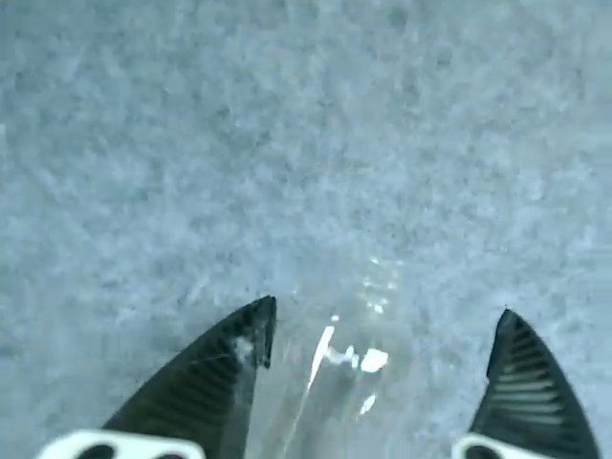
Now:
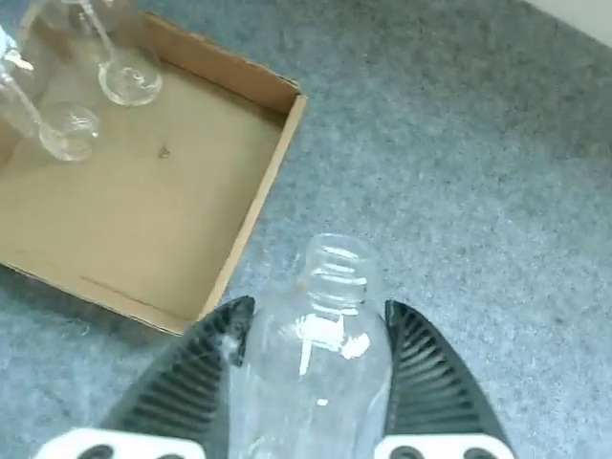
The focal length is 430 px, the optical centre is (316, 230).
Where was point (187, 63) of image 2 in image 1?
out of view
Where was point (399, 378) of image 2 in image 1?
on the gripper
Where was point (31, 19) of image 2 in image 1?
out of view
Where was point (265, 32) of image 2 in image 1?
out of view
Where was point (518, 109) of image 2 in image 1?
out of view
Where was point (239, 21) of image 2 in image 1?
out of view
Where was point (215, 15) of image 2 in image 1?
out of view
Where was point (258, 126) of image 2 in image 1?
out of view
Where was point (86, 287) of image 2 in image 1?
out of view
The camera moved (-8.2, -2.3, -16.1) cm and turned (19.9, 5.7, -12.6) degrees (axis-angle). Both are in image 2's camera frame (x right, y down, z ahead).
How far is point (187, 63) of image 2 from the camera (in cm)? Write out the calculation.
In image 1: out of view, so can't triangulate
Estimated depth ≈ 26.8 cm
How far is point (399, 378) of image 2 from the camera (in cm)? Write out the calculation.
In image 1: it moves with the camera, so can't triangulate
Estimated depth ≈ 9.3 cm
